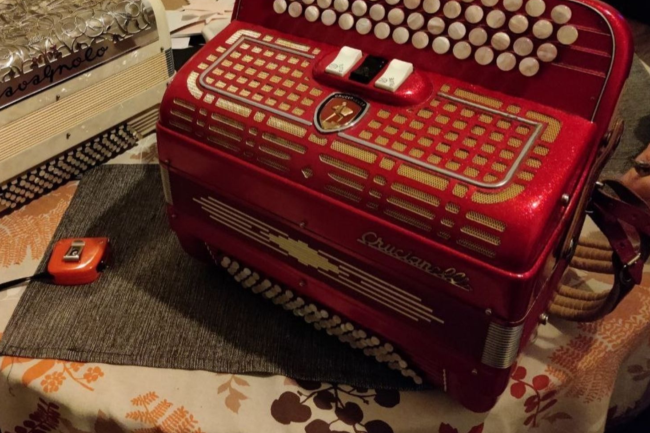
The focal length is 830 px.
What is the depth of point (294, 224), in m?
0.776
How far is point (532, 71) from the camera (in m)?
0.736
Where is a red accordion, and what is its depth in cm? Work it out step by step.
Location: (395, 154)
Edges: (168, 86), (584, 207)
Span in the image = sqrt((584 - 168)^2 + (207 - 86)^2) = 433 px
Actual span: about 39.3 cm
Depth = focal length * actual span / span in the image = 830 * 39.3 / 433 = 75.3 cm
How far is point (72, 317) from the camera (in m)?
0.864
